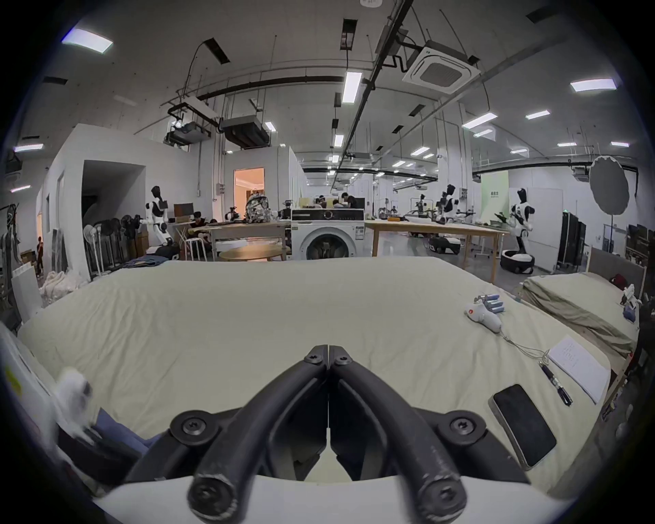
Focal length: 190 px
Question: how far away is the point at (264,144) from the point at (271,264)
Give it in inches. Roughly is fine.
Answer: approximately 244 in

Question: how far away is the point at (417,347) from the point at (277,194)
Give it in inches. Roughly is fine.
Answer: approximately 252 in

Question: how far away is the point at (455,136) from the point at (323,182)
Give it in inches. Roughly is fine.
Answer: approximately 225 in

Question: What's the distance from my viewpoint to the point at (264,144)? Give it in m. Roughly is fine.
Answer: approximately 5.45 m

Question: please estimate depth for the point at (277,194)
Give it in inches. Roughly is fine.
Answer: approximately 236 in

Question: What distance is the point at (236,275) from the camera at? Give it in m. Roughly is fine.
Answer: approximately 0.80 m

